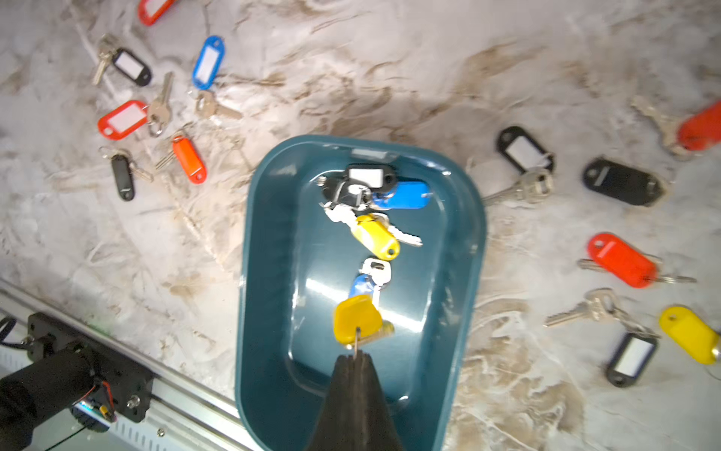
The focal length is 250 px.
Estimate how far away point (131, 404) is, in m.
0.31
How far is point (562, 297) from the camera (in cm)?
20.8
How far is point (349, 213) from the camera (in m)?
0.23
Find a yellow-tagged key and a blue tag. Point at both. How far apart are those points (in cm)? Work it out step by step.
Yellow-tagged key: at (371, 232), depth: about 22.3 cm
Blue tag: at (214, 47), depth: about 24.1 cm
Difference in the image plane: about 22.1 cm
Depth difference = 24.1 - 22.3 = 1.8 cm
Distance = sqrt(difference in the image plane^2 + depth difference^2) = sqrt(22.1^2 + 1.8^2) = 22.2 cm
